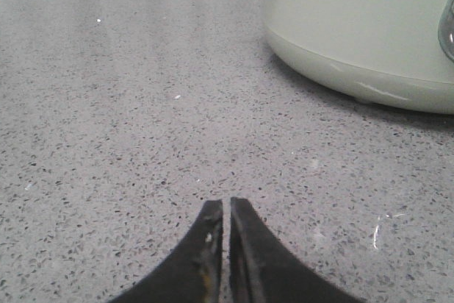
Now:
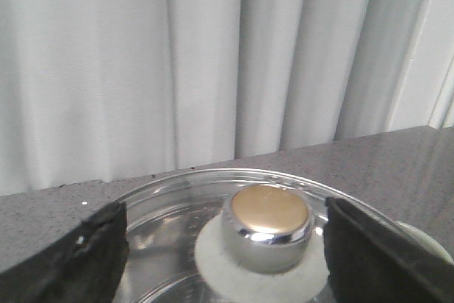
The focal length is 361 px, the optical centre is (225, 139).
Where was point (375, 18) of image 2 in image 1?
out of view
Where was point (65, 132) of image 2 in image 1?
out of view
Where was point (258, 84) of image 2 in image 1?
out of view
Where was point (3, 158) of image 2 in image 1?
out of view
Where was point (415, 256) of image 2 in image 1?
on the gripper
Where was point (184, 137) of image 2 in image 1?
out of view
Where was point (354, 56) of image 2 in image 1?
out of view
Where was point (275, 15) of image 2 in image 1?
out of view
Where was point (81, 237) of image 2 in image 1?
on the gripper
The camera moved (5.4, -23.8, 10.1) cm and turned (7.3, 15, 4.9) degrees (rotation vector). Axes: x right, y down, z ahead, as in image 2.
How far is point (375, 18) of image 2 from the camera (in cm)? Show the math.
Same point in image 1: out of view, so can't triangulate
Estimated depth ≈ 63.4 cm
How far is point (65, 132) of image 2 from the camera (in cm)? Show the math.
Same point in image 1: out of view, so can't triangulate
Estimated depth ≈ 48.0 cm
